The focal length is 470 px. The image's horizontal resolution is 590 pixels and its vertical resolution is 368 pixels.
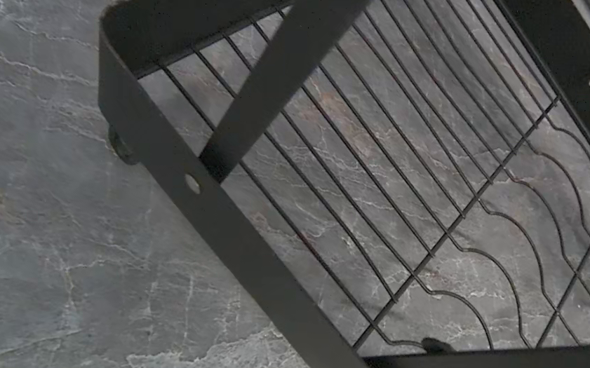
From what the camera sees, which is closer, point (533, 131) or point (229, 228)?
point (229, 228)

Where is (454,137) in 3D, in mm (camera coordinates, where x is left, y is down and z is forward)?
(-110, -30, 309)

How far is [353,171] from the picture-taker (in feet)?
0.910

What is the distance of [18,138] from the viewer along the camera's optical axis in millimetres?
232

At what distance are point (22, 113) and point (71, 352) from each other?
3.77 inches

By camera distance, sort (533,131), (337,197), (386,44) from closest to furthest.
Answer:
(337,197) → (386,44) → (533,131)

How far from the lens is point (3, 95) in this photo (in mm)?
236

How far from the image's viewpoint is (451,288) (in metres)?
0.275

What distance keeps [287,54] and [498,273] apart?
23.6 centimetres

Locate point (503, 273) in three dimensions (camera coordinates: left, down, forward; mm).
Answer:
(-140, 57, 292)

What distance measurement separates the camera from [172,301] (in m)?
0.229

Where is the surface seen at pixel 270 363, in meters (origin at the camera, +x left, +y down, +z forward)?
(0.010, 0.081, 0.232)

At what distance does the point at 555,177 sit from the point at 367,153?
0.558ft

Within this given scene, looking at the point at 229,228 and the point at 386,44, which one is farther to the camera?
the point at 386,44

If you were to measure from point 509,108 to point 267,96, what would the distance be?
0.901 ft

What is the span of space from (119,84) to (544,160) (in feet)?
0.975

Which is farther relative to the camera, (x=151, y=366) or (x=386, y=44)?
(x=386, y=44)

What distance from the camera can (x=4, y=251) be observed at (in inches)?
8.55

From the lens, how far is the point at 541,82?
36.7 cm

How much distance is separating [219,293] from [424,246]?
11.9cm

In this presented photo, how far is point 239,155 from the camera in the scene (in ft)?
0.535

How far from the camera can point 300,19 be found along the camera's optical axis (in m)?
0.108

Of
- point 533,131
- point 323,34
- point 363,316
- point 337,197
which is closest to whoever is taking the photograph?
point 323,34
